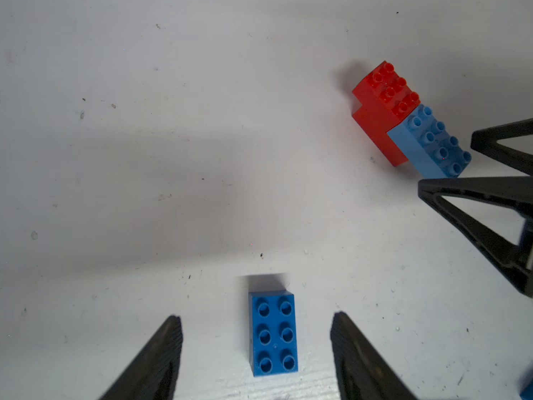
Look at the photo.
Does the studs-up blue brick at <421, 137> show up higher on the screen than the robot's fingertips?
Yes.
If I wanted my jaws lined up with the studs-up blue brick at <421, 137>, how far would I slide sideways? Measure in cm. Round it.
For the studs-up blue brick at <421, 137>: 14 centimeters to the right.
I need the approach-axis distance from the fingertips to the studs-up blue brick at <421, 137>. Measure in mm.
138 millimeters ahead.
